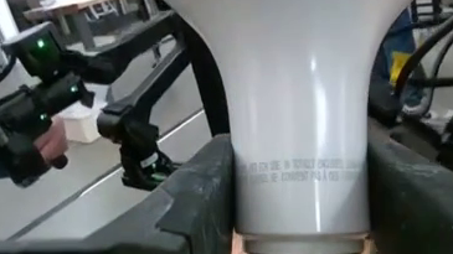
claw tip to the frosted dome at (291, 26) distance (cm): 3.8
